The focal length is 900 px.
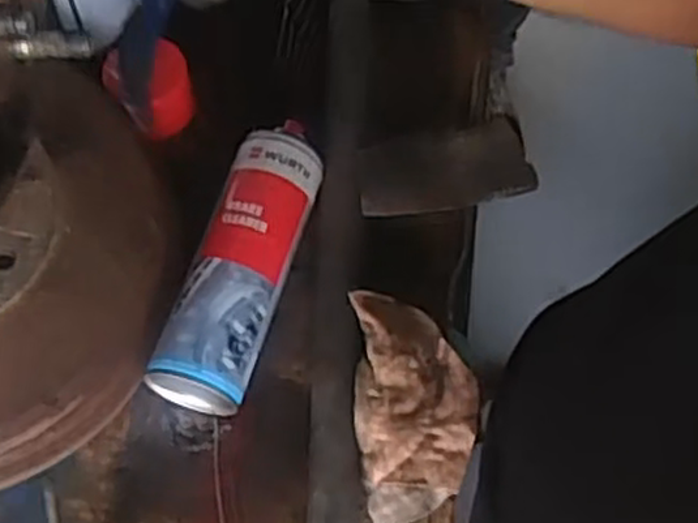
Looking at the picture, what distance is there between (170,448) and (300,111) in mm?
302

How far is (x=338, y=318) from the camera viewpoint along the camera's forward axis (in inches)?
24.87

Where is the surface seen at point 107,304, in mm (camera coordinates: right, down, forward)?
(-156, 28, 579)

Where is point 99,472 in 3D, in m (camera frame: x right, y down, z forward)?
(-0.169, 0.144, 0.608)

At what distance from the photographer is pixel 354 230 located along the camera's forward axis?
0.653 m

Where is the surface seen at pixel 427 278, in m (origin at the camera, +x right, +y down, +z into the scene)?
(0.055, 0.012, 0.641)

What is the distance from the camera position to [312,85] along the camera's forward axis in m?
0.743

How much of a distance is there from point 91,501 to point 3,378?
116mm

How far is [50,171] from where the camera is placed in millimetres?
590

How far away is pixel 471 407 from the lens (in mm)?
569

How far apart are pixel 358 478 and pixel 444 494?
0.210ft

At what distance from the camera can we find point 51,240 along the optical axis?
0.574 metres

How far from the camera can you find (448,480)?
0.545m

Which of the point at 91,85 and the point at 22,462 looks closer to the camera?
the point at 22,462

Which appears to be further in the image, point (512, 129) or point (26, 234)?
point (512, 129)

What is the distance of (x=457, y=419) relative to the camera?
1.850ft

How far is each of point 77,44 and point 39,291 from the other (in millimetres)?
229

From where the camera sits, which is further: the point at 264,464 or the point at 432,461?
the point at 264,464

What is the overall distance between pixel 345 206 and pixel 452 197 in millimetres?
77

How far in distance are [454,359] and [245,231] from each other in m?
0.164

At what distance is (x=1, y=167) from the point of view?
0.422 meters
